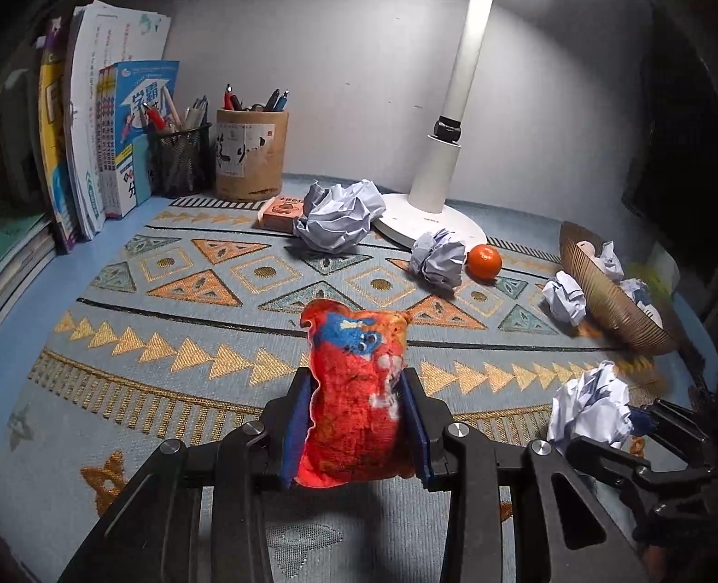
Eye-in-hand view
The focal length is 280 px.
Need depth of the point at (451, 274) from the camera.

Maybe 9.2 inches.

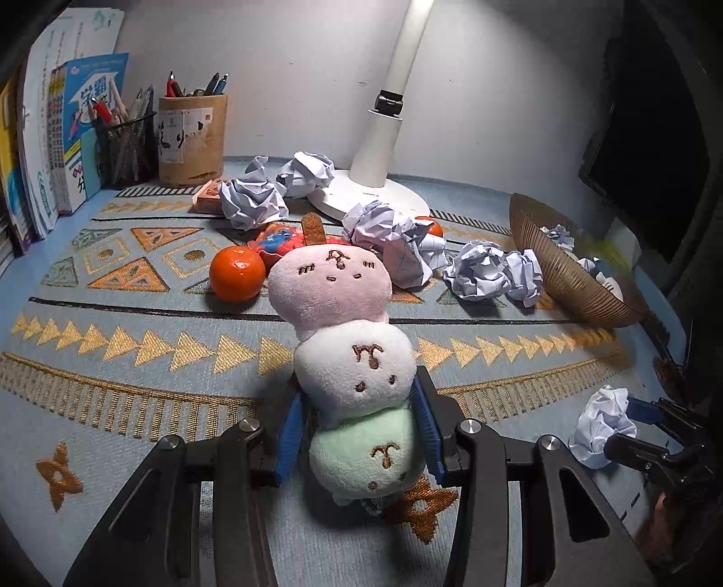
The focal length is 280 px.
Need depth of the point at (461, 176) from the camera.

Maybe 16.9 inches.

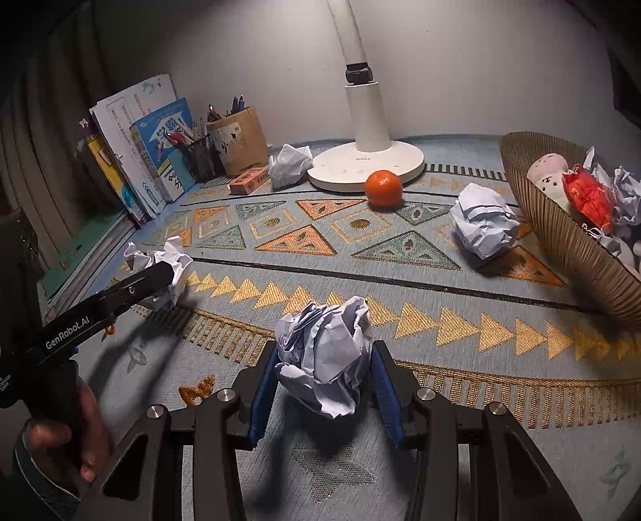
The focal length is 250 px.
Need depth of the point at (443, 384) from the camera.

Maybe 4.7 inches.

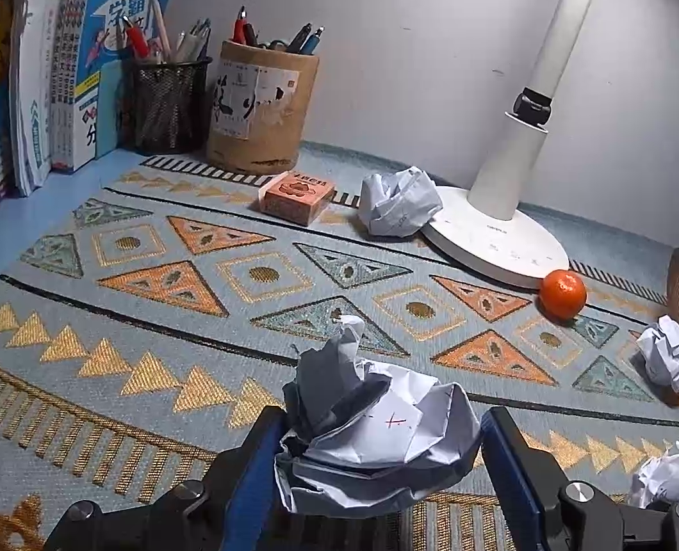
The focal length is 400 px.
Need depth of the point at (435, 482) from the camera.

Maybe 3.7 inches.

